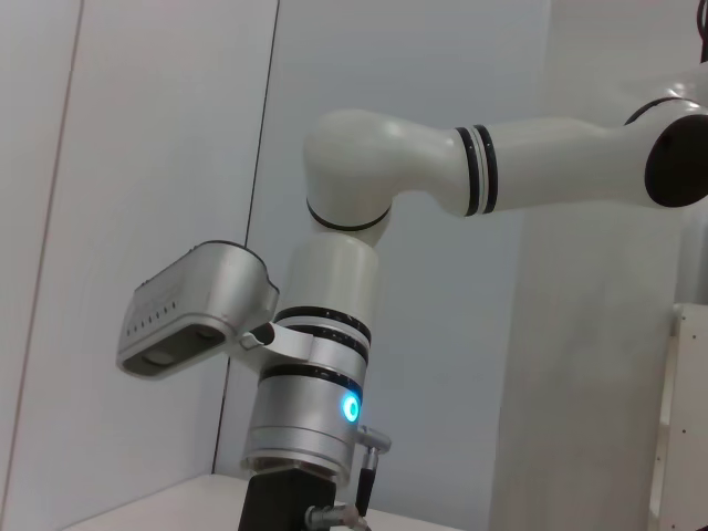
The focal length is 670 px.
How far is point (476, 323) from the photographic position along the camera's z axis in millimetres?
906

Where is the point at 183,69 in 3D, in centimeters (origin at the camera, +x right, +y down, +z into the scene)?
(-18.5, -22.6, 76.7)

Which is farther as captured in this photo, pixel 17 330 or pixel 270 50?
pixel 270 50

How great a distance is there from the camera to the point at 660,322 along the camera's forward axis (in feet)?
5.575

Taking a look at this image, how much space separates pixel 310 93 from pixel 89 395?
51.0cm

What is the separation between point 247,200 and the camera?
0.958m

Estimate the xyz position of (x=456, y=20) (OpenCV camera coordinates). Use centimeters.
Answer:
(14.9, -34.0, 92.6)

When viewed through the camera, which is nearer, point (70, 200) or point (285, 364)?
point (285, 364)

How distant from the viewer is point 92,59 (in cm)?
62.4

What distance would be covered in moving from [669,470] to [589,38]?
1102 mm

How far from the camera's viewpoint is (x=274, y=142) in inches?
38.02

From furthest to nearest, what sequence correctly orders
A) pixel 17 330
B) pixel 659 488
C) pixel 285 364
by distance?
pixel 659 488 > pixel 17 330 > pixel 285 364

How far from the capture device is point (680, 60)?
5.740 feet

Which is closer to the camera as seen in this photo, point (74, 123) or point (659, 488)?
point (74, 123)

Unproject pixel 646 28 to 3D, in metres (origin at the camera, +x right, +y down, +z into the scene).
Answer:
(0.779, -0.627, 1.769)

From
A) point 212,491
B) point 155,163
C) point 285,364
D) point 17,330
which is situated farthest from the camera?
point 212,491

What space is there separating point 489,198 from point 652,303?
1.410 meters

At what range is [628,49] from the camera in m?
1.770

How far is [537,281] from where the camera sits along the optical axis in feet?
5.723

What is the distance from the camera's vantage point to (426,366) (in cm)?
91.4

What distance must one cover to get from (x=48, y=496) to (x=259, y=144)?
0.534 meters

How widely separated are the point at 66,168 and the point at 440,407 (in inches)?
21.86

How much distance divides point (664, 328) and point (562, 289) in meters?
0.260
